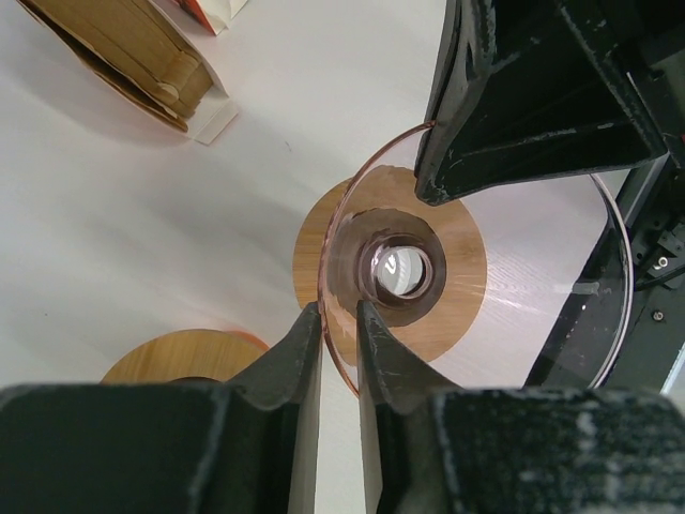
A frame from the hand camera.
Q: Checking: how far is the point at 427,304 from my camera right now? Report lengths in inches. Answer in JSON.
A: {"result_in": 9.9}
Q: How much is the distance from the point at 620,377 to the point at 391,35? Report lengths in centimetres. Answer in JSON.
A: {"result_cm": 40.9}
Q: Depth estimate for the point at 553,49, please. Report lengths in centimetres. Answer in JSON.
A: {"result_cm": 9.7}
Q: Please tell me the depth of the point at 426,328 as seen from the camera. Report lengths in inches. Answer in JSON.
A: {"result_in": 9.9}
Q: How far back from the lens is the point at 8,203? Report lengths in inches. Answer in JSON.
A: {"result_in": 14.1}
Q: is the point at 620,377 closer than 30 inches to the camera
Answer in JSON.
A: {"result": true}
